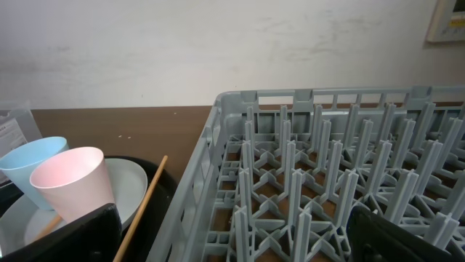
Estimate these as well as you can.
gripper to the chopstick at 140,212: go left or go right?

Left

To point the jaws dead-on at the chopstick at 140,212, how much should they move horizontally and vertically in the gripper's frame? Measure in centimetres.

Left: 11.5 centimeters; down: 14.7 centimeters

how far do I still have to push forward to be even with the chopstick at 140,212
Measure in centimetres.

15.5 centimeters

